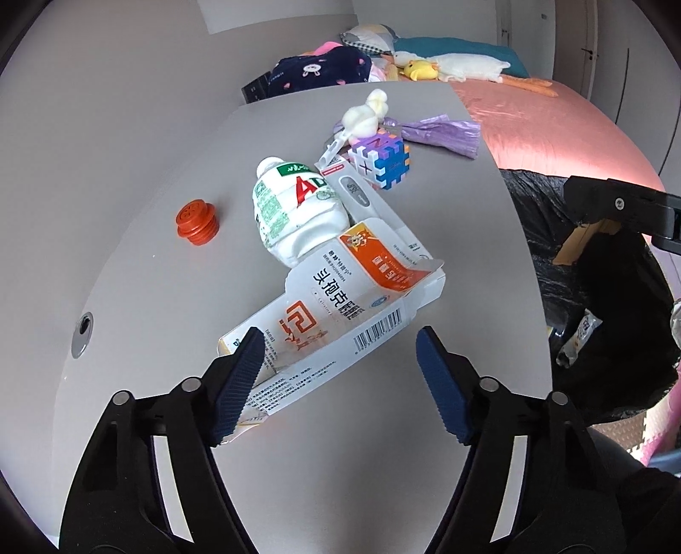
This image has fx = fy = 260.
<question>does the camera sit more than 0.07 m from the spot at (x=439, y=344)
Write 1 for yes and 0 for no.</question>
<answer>1</answer>
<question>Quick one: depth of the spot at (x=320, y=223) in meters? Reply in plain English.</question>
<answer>0.158 m from the camera.</answer>
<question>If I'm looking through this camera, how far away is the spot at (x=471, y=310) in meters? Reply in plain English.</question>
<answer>Approximately 0.150 m.</answer>
